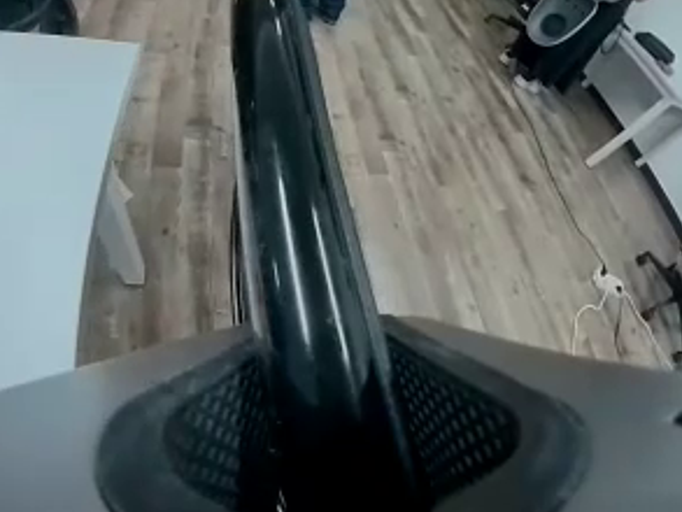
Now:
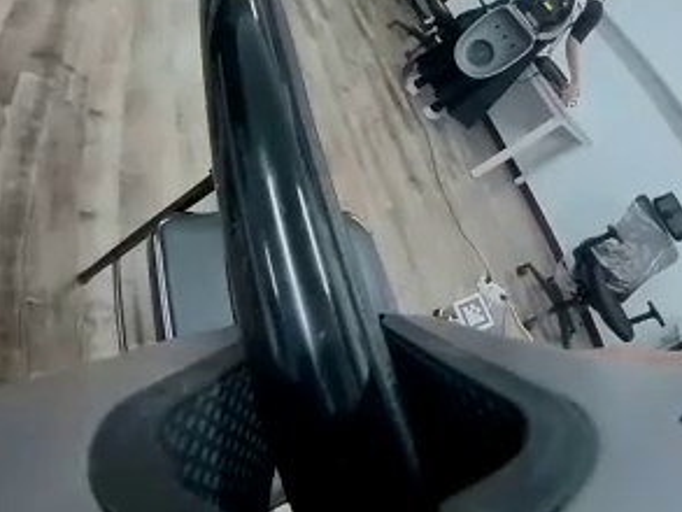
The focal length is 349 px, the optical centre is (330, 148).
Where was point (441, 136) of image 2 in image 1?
[550, 129]
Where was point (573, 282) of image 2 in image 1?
out of view
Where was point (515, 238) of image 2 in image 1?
[635, 227]
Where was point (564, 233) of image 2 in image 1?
out of view
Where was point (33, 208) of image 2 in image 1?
[213, 244]
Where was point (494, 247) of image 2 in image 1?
[612, 238]
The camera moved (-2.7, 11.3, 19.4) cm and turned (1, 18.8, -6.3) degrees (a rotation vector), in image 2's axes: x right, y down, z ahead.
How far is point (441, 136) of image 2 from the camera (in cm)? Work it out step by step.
In image 1: (550, 129)
Lens distortion: too large to triangulate
Depth ~ 230.9 cm
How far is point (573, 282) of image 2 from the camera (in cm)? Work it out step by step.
In image 1: out of view, so can't triangulate
Depth ~ 179.5 cm
